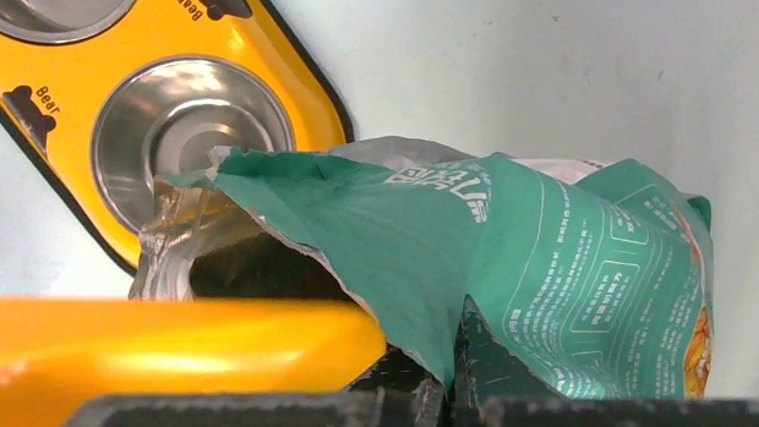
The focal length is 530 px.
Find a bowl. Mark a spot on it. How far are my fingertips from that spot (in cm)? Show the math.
Where the fingertips would meet: pixel (451, 305), depth ≈ 14.9 cm
Bowl: pixel (191, 107), depth ≈ 39.7 cm
Forward = object depth − fingertip depth = 39.7 − 14.9 = 24.8 cm
Right of the fingertips ≈ -19.9 cm
Down from the fingertips ≈ -12.2 cm
Straight-line distance = √(forward² + right² + down²) = √(24.8² + (-19.9)² + (-12.2)²) = 34.1 cm
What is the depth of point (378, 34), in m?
0.431
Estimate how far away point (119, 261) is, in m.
0.398
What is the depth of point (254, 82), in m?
0.376
